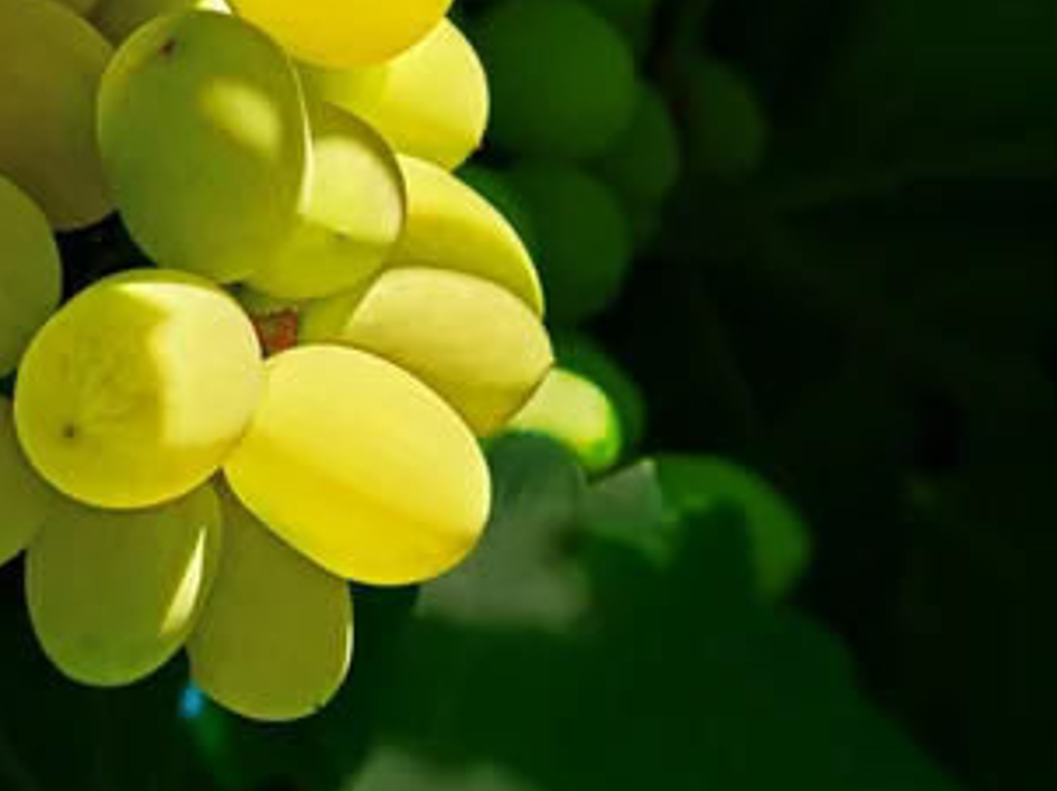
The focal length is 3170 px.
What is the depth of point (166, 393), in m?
0.271
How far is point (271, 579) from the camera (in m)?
0.297
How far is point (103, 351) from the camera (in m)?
0.273
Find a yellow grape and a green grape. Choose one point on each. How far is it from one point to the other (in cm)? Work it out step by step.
Yellow grape: pixel (362, 467), depth ≈ 28.3 cm
Green grape: pixel (204, 141), depth ≈ 27.8 cm
Offset across the image ≈ 3.2 cm
Depth offset = 28.3 - 27.8 = 0.5 cm
Total distance = √(offset across the image² + depth offset²) = √(3.2² + 0.5²) = 3.2 cm
